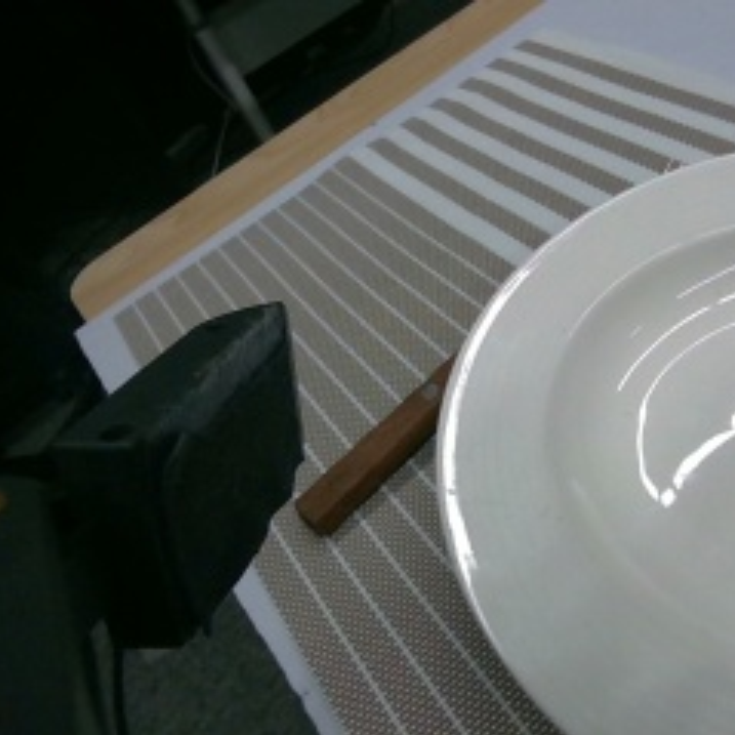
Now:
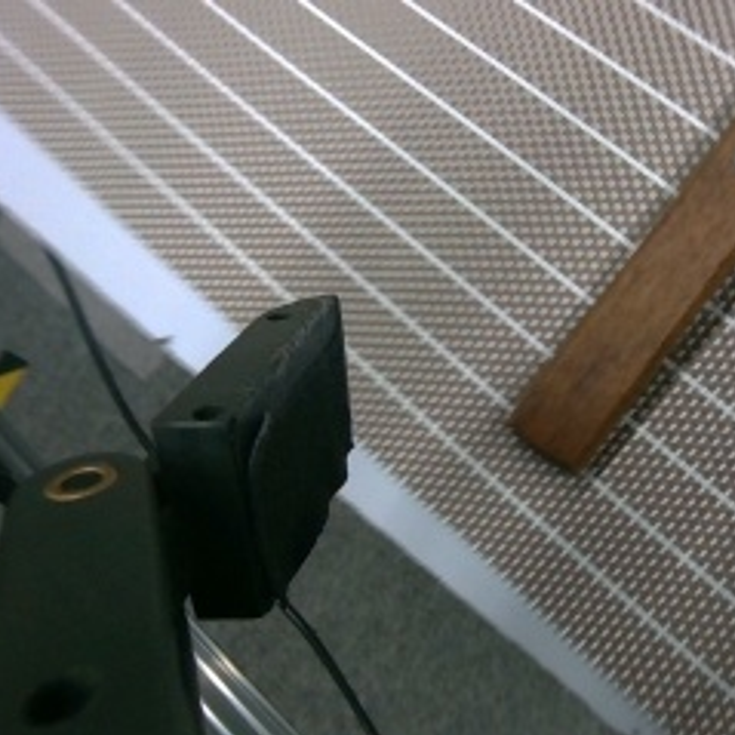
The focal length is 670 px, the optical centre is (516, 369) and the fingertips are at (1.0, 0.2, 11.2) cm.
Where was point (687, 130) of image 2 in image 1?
[413, 377]
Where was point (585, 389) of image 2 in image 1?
[332, 487]
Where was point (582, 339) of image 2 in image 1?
[339, 463]
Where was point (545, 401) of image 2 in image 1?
[312, 490]
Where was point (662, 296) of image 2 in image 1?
[375, 446]
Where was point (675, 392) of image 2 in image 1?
[384, 504]
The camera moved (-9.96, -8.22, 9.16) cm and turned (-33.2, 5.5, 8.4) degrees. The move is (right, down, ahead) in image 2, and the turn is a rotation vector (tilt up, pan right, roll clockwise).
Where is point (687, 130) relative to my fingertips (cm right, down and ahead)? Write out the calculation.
Match in image 1: (413, 377)
Lens distortion: small
Corrected for the turn = (413, 377) rotated by (33.2, -5.5, -8.4) degrees = (289, -36)
Shift in x = 289 − 687 = -398 px
Pixels from centre = 289 − 516 = -227 px
Depth = (focal length × move right − pixels from centre × move ahead) / shift = (670 × (-9.96) − (-227) × 9.16) / (-398) = (-6673.2 − (-2079.32)) / (-398) = -4593.88 / (-398) = 11.5 cm
Right of the camera = (x − centre x) × depth / focal length = (687 − 516) × 11.5 / 670 = 2.9 cm
Down from the camera = (y − centre y) × depth / focal length = (130 − 369) × 11.5 / 670 = -4.1 cm
Offset = (right, down, depth) − fingertips = (2.9, -4.1, 11.5) − (1.0, 0.2, 11.2) = (1.9, -4.3, 0.3) cm
Between the fingers? no
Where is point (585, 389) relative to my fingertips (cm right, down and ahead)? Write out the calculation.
Match in image 1: (332, 487)
Lens distortion: small
Corrected for the turn = (332, 487) rotated by (33.2, -5.5, -8.4) degrees = (236, 115)
Shift in x = 236 − 585 = -349 px
Pixels from centre = 236 − 516 = -280 px
Depth = (focal length × move right − pixels from centre × move ahead) / shift = (670 × (-9.96) − (-280) × 9.16) / (-349) = (-6673.2 − (-2564.8)) / (-349) = -4108.4 / (-349) = 11.8 cm
Right of the camera = (x − centre x) × depth / focal length = (585 − 516) × 11.8 / 670 = 1.2 cm
Down from the camera = (y − centre y) × depth / focal length = (389 − 369) × 11.8 / 670 = 0.4 cm
Offset = (right, down, depth) − fingertips = (1.2, 0.4, 11.8) − (1.0, 0.2, 11.2) = (0.2, 0.2, 0.6) cm
Between the fingers? maybe
